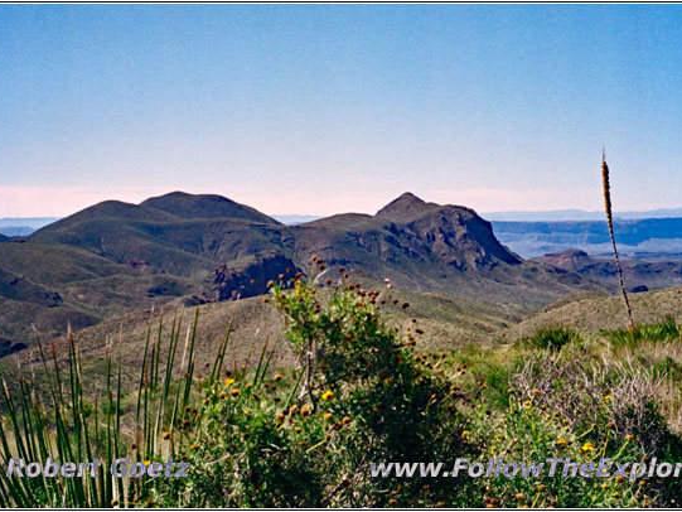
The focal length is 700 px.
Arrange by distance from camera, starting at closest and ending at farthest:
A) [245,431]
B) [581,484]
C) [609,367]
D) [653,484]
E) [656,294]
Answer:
[245,431]
[581,484]
[653,484]
[609,367]
[656,294]

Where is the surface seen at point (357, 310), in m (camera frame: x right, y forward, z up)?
(0.08, 3.38, -0.27)

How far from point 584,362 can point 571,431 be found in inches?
65.1

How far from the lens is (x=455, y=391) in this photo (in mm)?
4114

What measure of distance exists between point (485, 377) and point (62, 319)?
70002mm

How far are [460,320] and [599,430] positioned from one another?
4496 centimetres

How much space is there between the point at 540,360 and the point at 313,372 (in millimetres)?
3355

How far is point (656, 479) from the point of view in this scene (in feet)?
13.9

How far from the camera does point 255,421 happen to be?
9.71 ft

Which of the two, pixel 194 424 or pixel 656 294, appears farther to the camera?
pixel 656 294

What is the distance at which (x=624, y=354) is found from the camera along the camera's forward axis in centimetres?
731

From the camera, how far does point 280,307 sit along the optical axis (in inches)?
128

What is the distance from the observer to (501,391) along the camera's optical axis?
599 cm

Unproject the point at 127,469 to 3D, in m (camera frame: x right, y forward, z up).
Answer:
(-1.05, 3.41, -1.06)

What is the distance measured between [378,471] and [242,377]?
33.0 inches

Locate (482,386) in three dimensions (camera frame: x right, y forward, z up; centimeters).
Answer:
(113, 562, -105)

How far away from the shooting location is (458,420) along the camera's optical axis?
12.8 ft

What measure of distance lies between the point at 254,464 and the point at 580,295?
58.8 metres

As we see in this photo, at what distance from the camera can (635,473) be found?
3811mm

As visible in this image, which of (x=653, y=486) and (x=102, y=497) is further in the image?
(x=653, y=486)

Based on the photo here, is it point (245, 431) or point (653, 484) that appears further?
point (653, 484)

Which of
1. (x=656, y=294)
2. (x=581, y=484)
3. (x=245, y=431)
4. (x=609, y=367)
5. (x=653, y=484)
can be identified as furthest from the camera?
(x=656, y=294)

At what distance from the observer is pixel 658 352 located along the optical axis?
7.22m
